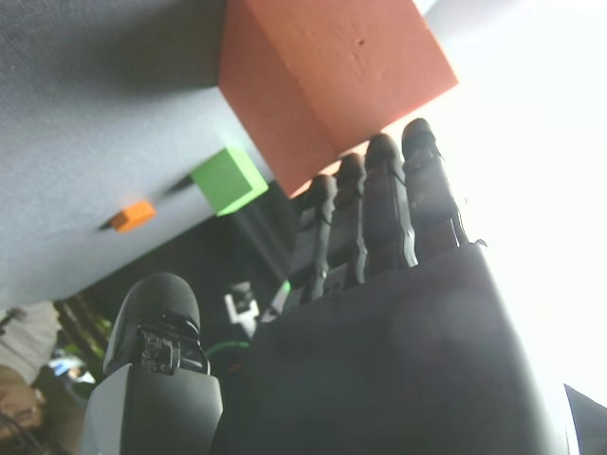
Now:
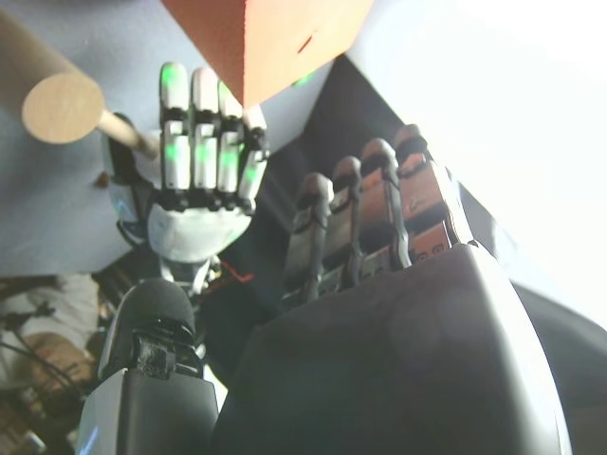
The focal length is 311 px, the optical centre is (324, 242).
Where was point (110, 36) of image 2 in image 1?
[167, 117]
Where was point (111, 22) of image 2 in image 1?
[172, 106]
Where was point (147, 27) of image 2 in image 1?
[199, 109]
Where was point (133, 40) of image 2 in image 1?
[185, 119]
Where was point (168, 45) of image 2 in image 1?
[211, 120]
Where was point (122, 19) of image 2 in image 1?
[182, 104]
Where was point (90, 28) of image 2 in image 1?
[154, 112]
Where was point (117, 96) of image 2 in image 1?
[153, 160]
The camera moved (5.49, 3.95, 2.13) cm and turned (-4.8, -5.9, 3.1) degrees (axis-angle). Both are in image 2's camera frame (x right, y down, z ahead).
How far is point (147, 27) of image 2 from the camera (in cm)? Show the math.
In image 1: (199, 109)
Lens distortion: small
Without the rotation = (199, 109) rotated by (4.8, 5.9, -3.1) degrees = (223, 89)
Shift in x = 223 - 147 = 76 px
Pixels from centre = 223 - 324 = -101 px
Depth = (focal length * move right - pixels from centre * move ahead) / shift = (311 * 5.49 - (-101) * 2.13) / 76 = (1707.39 - (-215.13)) / 76 = 1922.52 / 76 = 25.3 cm
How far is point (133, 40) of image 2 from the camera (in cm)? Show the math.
In image 1: (185, 119)
Lens distortion: small
Without the rotation = (185, 119) rotated by (4.8, 5.9, -3.1) degrees = (211, 101)
Shift in x = 211 - 133 = 78 px
Pixels from centre = 211 - 324 = -113 px
Depth = (focal length * move right - pixels from centre * move ahead) / shift = (311 * 5.49 - (-113) * 2.13) / 78 = (1707.39 - (-240.69)) / 78 = 1948.08 / 78 = 25.0 cm
